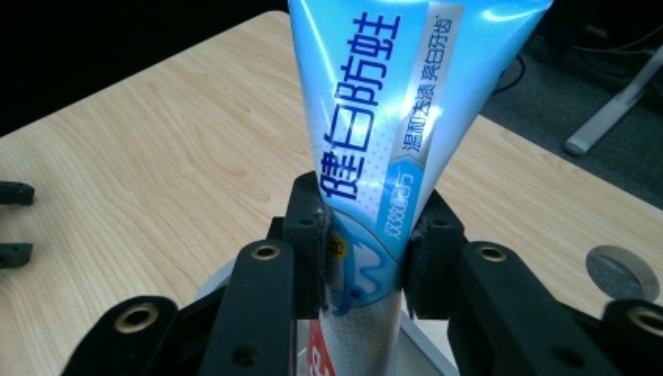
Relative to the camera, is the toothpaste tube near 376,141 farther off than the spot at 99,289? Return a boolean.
false
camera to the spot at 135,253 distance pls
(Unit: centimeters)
29.2cm
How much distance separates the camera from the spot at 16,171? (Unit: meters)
0.355m
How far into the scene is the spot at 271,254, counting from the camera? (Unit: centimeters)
7.5cm
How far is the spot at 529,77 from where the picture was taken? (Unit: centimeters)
141.0cm
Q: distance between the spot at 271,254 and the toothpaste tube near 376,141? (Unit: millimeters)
35mm
